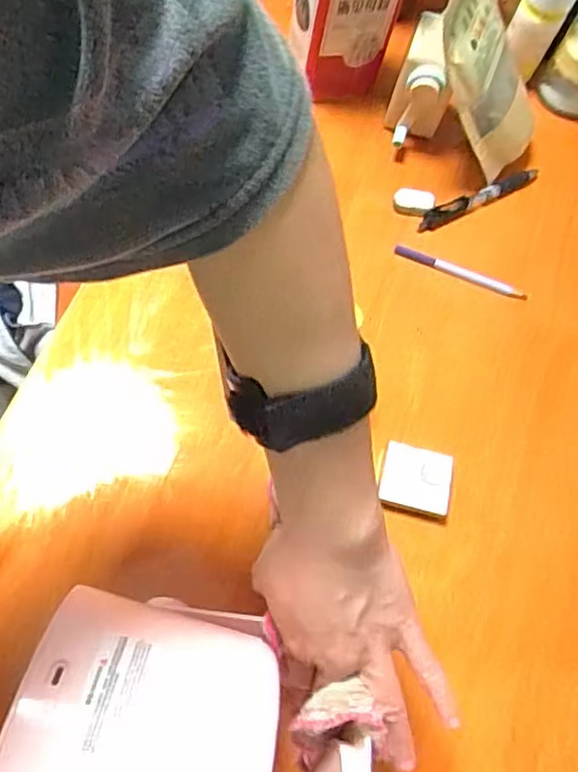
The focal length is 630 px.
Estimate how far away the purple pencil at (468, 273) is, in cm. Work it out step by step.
Edges: (394, 247), (525, 297)
Actual size across the line of sight ≈ 12.7 cm
Size in pixels = √((525 − 394)² + (297 − 247)²) = 140 px
Distance from the camera = focal length × actual size ÷ size in pixels = 630 × 12.7 ÷ 140 = 57.1 cm
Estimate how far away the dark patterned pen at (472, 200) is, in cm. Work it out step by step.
Edges: (419, 226), (538, 170)
Actual size across the line of sight ≈ 12.6 cm
Size in pixels = √((538 − 419)² + (226 − 170)²) = 132 px
Distance from the camera = focal length × actual size ÷ size in pixels = 630 × 12.6 ÷ 132 = 60.1 cm
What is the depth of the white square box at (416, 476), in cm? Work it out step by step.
Edges: (380, 470), (451, 488)
Actual size across the line of sight ≈ 5.6 cm
Size in pixels = √((451 − 380)² + (488 − 470)²) = 73 px
Distance from the camera = focal length × actual size ÷ size in pixels = 630 × 5.6 ÷ 73 = 48.3 cm
